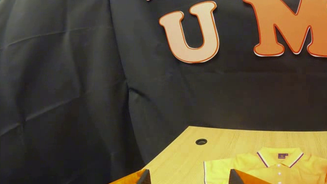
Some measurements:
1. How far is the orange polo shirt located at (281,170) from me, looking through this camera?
35 cm.
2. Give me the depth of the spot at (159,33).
81 cm.
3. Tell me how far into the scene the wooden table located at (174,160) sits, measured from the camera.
60 cm.
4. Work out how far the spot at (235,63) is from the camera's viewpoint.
63 cm.
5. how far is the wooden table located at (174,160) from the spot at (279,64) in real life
65 cm.
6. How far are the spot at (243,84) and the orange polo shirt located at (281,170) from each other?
45 cm.
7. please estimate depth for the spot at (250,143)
57 cm.
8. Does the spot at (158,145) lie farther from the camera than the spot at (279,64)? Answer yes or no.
Yes.
